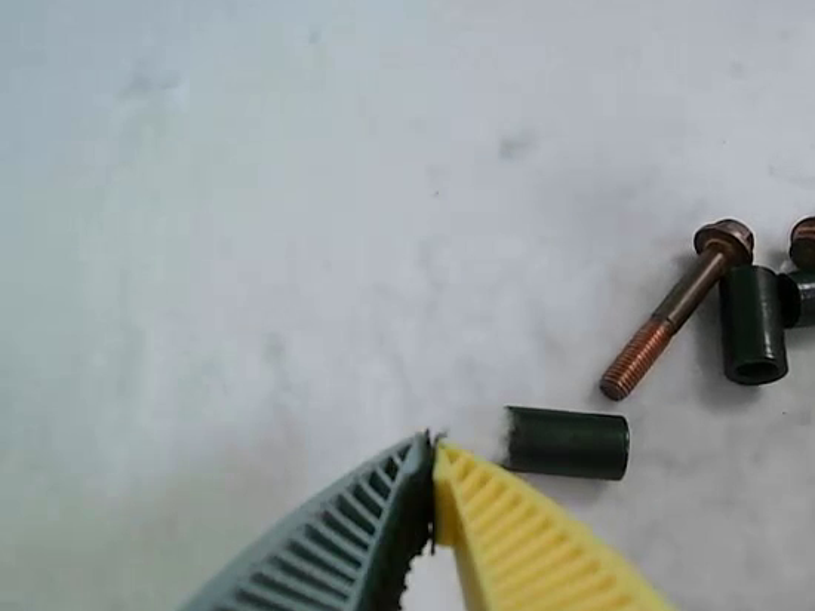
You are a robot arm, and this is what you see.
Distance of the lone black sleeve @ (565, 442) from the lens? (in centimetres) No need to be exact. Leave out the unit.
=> 18
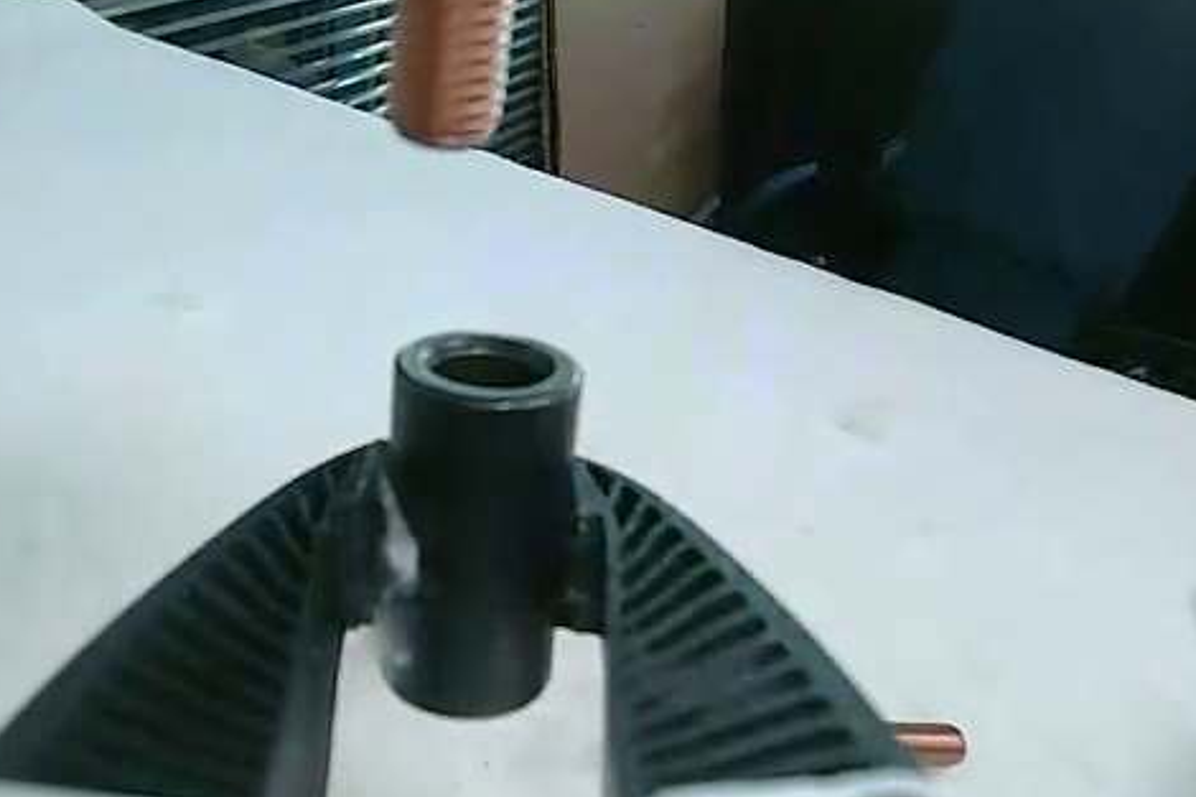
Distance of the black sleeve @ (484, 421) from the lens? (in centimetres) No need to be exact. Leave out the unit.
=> 11
